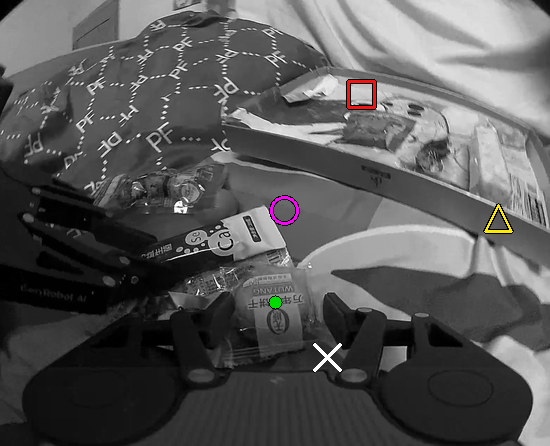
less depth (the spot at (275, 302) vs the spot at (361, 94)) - the spot at (275, 302)
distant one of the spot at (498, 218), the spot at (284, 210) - the spot at (284, 210)
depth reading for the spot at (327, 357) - 13.2 centimetres
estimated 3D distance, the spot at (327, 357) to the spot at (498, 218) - 15.2 centimetres
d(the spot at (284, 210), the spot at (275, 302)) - 9.0 centimetres
